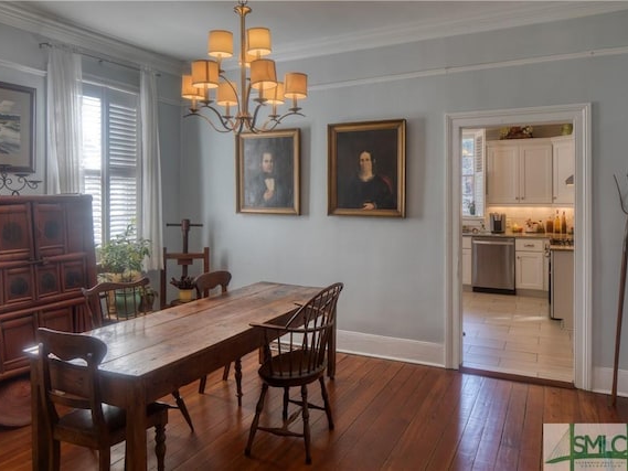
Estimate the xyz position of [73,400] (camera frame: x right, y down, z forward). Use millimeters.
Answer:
(-1045, 719, 2121)

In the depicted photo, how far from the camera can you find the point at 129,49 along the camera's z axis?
467 centimetres

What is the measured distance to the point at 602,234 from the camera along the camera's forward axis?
372cm

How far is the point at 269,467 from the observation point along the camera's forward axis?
2.70m

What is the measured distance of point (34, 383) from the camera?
2245 mm

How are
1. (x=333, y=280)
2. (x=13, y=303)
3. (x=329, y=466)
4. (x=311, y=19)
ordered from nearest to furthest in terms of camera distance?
(x=329, y=466)
(x=13, y=303)
(x=311, y=19)
(x=333, y=280)

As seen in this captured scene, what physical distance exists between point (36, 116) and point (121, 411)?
2.72 meters

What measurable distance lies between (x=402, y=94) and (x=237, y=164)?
1805 mm

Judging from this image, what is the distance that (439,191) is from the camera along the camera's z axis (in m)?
4.23

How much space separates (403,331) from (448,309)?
1.52 ft

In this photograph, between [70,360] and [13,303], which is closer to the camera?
[70,360]

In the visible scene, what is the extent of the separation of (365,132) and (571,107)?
163 cm

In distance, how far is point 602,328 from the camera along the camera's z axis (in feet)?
12.3

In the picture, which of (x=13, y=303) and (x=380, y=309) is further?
(x=380, y=309)

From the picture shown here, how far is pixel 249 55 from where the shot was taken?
10.2ft

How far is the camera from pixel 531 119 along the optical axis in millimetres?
3912

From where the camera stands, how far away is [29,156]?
12.5 feet

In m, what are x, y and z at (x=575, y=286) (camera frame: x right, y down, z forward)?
(2.01, 0.39, 3.84)

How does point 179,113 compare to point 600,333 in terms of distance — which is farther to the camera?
point 179,113

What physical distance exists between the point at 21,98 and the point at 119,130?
1.00 metres

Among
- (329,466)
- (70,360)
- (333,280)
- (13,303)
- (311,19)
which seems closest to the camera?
(70,360)

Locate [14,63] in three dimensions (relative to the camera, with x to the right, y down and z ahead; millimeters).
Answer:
(-2300, -1324, 3747)

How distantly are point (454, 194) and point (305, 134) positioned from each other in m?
1.53
